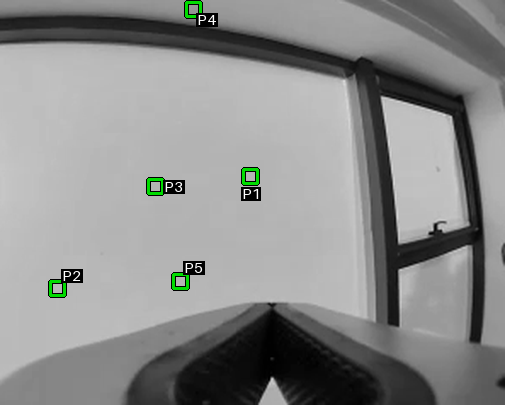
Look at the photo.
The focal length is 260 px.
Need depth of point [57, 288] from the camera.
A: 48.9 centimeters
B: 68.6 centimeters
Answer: B
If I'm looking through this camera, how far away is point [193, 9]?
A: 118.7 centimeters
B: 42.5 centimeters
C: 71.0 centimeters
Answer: C
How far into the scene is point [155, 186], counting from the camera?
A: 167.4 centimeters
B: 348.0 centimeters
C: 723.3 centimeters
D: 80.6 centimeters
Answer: D
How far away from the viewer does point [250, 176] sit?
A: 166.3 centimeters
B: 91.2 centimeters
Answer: B
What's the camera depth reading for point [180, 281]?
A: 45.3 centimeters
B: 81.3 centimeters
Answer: B
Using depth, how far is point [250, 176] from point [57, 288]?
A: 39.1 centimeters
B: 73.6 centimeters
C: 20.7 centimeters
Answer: B
